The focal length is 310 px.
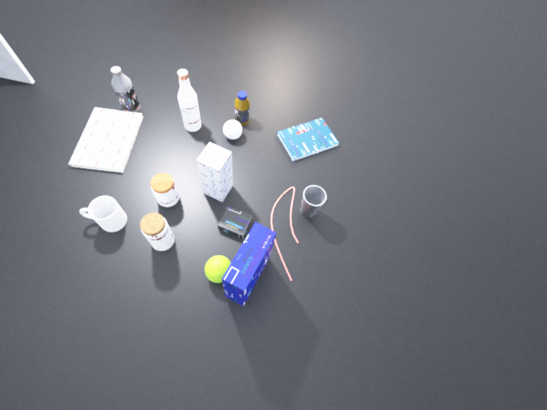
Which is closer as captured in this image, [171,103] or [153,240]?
[153,240]

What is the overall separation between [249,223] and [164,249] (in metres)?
0.256

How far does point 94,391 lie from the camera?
74.0cm

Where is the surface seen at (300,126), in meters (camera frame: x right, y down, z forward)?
(0.101, -0.295, 1.160)

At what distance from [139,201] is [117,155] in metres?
0.186

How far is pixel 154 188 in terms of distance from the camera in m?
0.887

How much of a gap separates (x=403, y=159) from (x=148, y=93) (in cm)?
99.0

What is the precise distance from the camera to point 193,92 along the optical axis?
99.2 centimetres

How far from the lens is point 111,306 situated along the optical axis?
2.714 ft

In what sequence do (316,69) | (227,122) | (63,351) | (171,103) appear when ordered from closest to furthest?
(63,351) < (227,122) < (171,103) < (316,69)

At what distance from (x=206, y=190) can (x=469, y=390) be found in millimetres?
919

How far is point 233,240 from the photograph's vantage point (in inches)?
37.17

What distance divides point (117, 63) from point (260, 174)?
0.756 metres

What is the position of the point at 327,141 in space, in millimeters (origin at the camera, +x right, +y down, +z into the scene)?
(197, -235, 1140)

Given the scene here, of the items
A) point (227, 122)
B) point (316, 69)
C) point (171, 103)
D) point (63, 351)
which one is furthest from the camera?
point (316, 69)

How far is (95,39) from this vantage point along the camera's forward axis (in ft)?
4.193

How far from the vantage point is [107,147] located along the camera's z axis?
1.031 metres

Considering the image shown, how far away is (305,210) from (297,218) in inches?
1.95

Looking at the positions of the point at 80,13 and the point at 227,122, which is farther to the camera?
the point at 80,13

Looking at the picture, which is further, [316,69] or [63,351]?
[316,69]

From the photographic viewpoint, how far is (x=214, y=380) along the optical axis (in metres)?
0.773

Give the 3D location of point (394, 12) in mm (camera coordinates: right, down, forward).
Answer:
(615, -981, 1582)

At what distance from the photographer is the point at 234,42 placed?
53.47 inches
